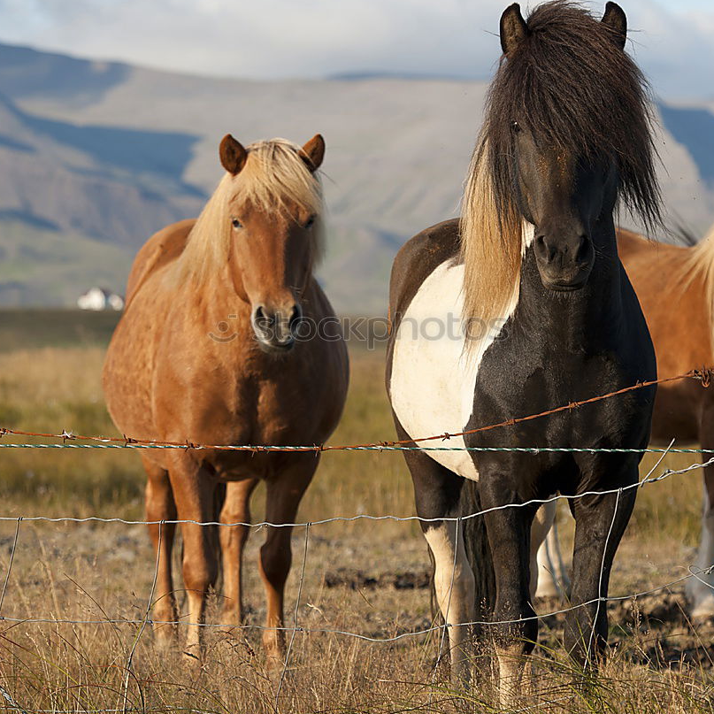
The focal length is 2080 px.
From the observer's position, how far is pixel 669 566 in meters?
15.1

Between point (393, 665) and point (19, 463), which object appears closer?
point (393, 665)

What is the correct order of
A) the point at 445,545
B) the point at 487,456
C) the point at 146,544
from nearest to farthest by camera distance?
the point at 487,456 < the point at 445,545 < the point at 146,544

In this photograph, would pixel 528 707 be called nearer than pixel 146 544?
Yes

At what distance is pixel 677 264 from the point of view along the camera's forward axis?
1484cm

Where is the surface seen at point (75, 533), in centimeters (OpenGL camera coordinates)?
(-250, -156, -1849)

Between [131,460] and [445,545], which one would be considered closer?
[445,545]

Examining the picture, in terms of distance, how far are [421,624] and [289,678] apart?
476 centimetres

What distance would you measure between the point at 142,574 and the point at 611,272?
8.12 meters

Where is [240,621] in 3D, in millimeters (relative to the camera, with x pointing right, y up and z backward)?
(-627, -1421, -11207)

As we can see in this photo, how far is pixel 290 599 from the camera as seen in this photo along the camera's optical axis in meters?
13.5

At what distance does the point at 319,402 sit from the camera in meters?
11.1

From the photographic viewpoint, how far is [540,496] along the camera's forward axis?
7479mm

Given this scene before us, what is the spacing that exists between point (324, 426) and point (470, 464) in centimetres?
340

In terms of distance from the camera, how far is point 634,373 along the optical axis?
7.36 metres

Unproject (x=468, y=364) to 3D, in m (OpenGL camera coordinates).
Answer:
(0.41, -0.03, -7.75)

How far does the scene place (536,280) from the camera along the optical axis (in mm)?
7333

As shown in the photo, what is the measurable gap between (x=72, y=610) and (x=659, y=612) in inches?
186

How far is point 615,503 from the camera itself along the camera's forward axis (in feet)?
24.3

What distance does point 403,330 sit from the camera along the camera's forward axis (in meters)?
9.63

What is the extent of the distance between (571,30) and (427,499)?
295 cm

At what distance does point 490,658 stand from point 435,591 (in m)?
1.94

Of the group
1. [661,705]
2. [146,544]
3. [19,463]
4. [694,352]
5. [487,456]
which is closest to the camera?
[661,705]
